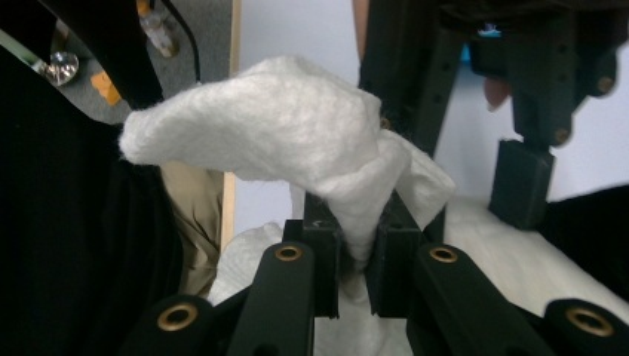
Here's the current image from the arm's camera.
hey which is further back, the point at (272,218) or the point at (531,276)
1. the point at (272,218) 2. the point at (531,276)
Answer:
1.
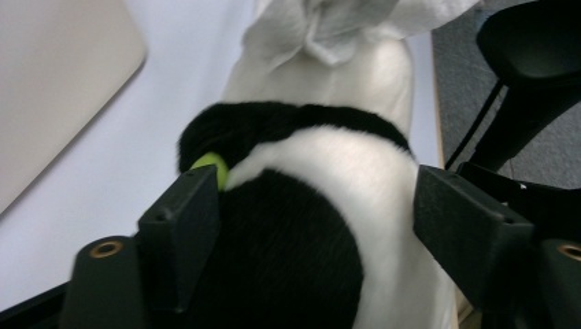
hey which is further back, the point at (373,196) or the point at (134,188)
1. the point at (134,188) 2. the point at (373,196)
Answer:
1.
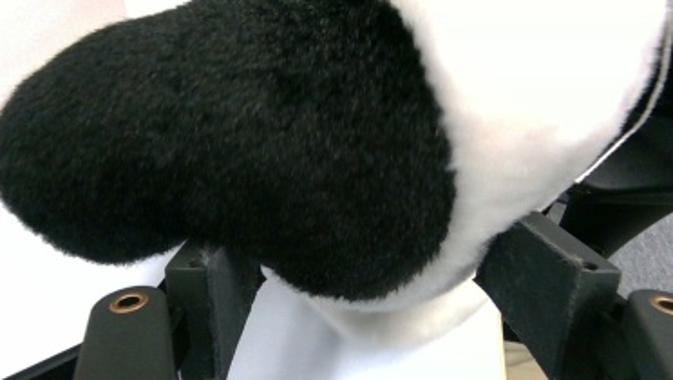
hey which is further back, the point at (178,292) or the point at (24,285)
1. the point at (24,285) 2. the point at (178,292)
Answer:
1.
